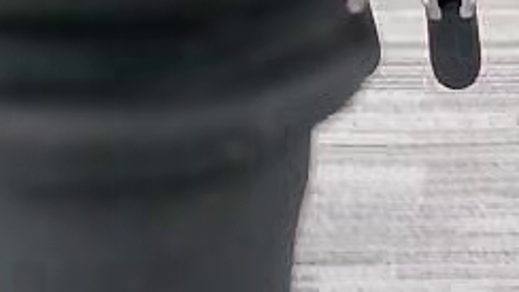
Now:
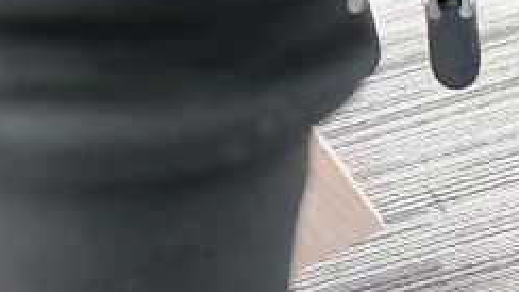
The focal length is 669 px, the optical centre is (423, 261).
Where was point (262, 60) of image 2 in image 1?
on the gripper
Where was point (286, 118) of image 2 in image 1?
on the gripper
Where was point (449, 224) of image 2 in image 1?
hidden
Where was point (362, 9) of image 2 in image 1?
on the gripper
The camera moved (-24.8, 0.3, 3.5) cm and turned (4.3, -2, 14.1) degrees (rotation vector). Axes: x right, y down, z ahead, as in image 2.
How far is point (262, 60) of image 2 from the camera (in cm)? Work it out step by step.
In image 1: it moves with the camera, so can't triangulate
Estimated depth ~ 6.1 cm
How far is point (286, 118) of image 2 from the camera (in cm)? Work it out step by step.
In image 1: it moves with the camera, so can't triangulate
Estimated depth ~ 6.6 cm
